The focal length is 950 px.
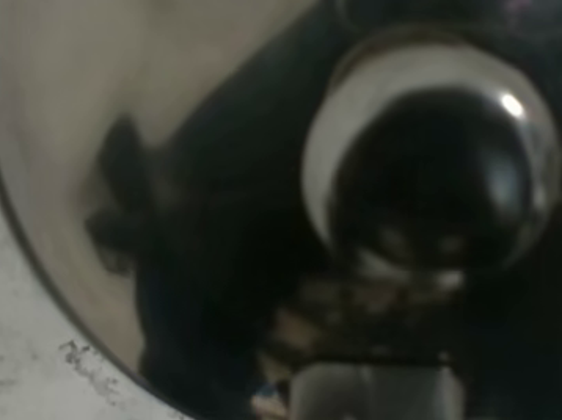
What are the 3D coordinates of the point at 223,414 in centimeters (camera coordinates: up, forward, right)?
(-1.9, 9.0, -0.5)

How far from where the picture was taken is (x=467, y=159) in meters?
0.066

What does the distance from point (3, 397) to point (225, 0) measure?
0.145 m

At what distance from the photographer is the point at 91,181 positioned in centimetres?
8.2

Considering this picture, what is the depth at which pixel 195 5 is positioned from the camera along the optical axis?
7.6 centimetres

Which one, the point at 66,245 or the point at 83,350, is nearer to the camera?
the point at 66,245

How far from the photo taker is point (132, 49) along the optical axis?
0.255 feet

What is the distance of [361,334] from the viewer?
0.085 m

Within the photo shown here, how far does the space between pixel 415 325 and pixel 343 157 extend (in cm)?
2.3

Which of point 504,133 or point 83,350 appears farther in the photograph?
point 83,350

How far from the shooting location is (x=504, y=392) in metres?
0.089

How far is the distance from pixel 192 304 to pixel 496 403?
3.1 centimetres

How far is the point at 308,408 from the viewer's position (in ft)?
0.281

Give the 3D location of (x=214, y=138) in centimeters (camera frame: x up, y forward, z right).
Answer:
(0.6, 7.9, -0.5)

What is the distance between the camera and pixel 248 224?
8.1cm

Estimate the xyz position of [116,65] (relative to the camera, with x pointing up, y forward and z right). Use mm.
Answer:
(12, 78, -13)

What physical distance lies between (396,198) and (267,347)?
25mm

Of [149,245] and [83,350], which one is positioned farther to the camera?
[83,350]

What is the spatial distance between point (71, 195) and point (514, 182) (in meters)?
0.038

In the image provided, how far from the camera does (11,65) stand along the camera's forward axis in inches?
3.19

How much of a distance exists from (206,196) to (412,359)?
0.94 inches
